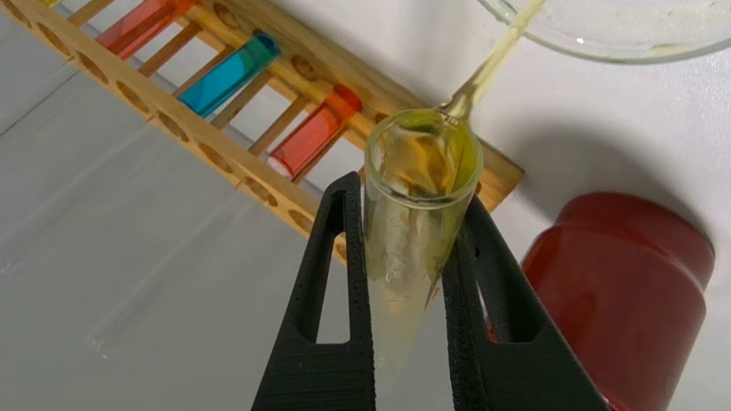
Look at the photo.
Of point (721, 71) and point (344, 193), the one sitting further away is point (721, 71).
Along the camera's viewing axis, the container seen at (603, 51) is 0.126 m out.
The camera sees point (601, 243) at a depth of 0.209 m.
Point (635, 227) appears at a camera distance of 0.208 m.
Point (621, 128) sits 0.194 m from the camera.
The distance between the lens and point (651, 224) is 0.208 m.
